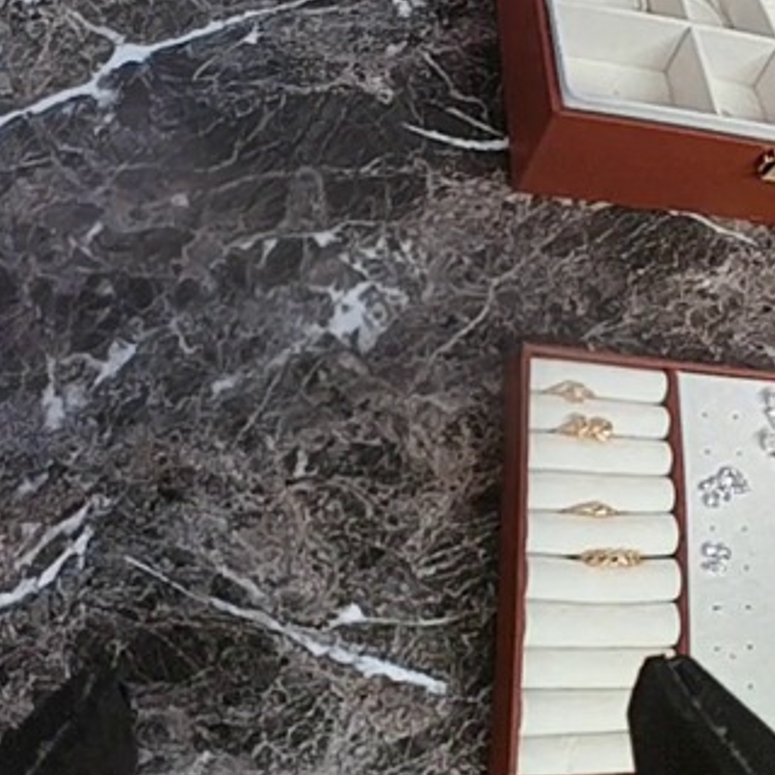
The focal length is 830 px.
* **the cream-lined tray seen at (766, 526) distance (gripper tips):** 9 inches.
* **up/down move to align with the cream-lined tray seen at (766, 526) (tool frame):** Down by 4 inches.
